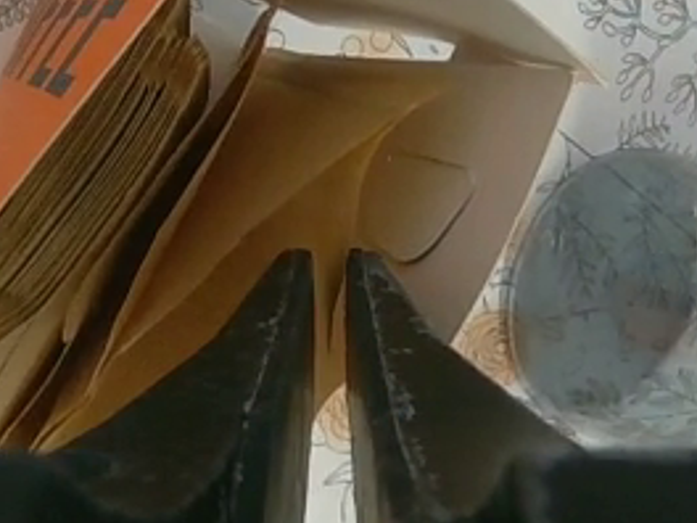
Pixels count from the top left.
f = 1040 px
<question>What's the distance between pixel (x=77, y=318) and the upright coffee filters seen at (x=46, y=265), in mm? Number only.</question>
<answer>9</answer>
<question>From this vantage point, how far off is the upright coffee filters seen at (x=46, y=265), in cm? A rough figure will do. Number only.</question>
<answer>13</answer>
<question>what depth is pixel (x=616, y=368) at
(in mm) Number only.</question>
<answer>342</answer>
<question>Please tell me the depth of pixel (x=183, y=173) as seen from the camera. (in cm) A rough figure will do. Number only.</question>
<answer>14</answer>
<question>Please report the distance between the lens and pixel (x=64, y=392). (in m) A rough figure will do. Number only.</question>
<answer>0.14</answer>
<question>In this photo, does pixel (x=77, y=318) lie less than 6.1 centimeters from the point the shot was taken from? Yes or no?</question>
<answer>no</answer>
